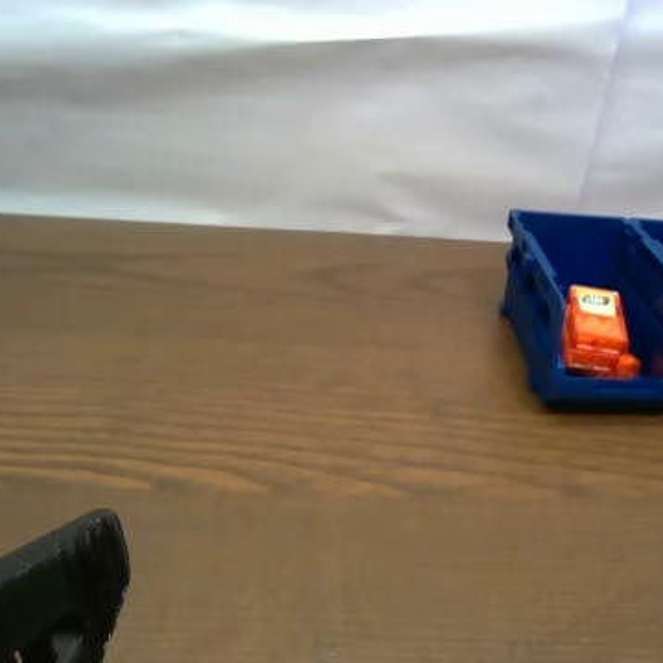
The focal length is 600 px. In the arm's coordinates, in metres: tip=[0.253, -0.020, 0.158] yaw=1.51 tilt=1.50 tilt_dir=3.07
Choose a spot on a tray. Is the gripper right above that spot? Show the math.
Tray: pixel (599, 391)
Where the gripper would land: below the image
Gap right in the image ≈ 0.120 m
Gap up in the image ≈ 0.245 m
Image right, in the arm's axes = (cos(yaw), sin(yaw)) = (cos(1.51), sin(1.51)) = (0.061, 0.998)
Image up, in the arm's axes = (-sin(yaw), cos(yaw)) = (-0.998, 0.061)
Move = gap right × image right + gap up × image up = 0.120 × (0.061, 0.998) + 0.245 × (-0.998, 0.061) = (-0.237, 0.135) m
New position = tip + move = (0.253, -0.020) + (-0.237, 0.135) = (0.016, 0.115) m
Length of the move = √((-0.237)² + 0.135²) = 0.273 m
Lined up (within 0.02 m)? 0.273 ≥ 0.02, so no
